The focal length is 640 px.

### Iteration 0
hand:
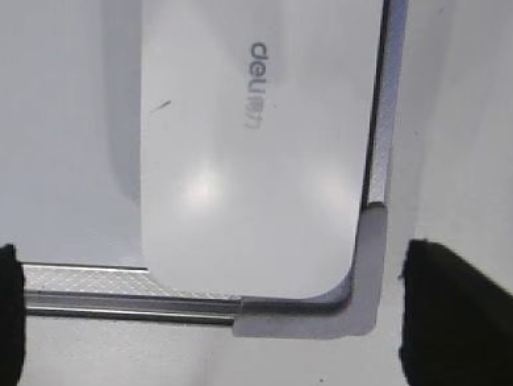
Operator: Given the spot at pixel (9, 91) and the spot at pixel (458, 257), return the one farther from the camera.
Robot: The spot at pixel (9, 91).
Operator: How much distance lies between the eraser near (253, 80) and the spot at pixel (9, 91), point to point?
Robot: 8.4 centimeters.

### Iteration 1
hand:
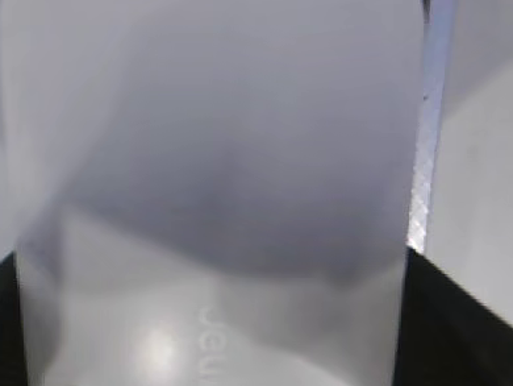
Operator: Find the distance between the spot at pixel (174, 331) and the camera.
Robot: 10.3 centimeters.

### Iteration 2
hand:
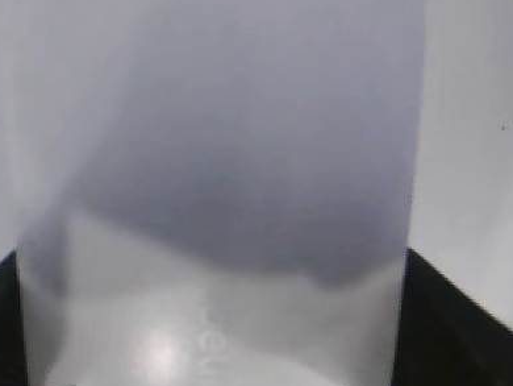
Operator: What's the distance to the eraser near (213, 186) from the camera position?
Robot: 9.6 centimeters.
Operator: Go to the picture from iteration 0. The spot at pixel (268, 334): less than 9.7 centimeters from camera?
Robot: No.
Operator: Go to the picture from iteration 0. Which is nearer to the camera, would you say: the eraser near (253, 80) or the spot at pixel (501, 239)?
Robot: The eraser near (253, 80).

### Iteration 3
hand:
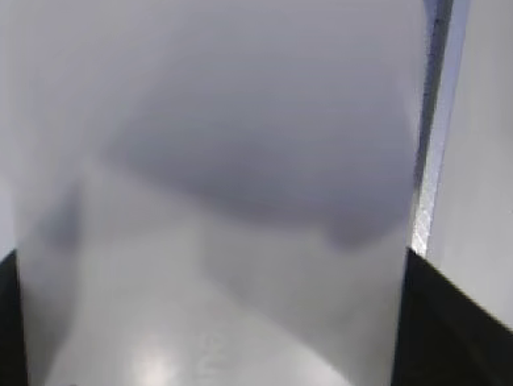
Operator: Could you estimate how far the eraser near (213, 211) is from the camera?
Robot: 9.6 centimeters.
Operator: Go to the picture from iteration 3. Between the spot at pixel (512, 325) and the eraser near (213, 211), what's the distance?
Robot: 19.1 centimeters.
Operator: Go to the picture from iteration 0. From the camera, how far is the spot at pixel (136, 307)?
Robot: 23.0 centimeters.
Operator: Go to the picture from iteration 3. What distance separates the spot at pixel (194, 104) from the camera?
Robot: 9.2 centimeters.
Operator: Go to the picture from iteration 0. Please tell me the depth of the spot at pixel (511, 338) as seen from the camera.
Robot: 8.8 centimeters.
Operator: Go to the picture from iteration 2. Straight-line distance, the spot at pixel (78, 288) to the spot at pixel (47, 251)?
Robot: 0.7 centimeters.
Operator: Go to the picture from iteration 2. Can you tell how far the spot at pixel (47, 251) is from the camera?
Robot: 9.8 centimeters.
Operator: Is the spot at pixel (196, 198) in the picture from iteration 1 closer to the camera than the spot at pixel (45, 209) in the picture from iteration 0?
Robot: Yes.
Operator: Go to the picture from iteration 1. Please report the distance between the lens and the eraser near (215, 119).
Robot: 9.4 centimeters.
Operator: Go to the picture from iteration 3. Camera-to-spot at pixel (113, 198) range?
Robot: 9.5 centimeters.
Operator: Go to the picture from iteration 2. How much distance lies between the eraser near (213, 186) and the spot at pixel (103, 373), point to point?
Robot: 3.6 centimeters.
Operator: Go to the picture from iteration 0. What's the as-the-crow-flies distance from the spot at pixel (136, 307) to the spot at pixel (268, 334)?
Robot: 4.8 centimeters.
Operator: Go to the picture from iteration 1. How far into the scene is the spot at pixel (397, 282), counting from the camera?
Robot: 10.4 centimeters.
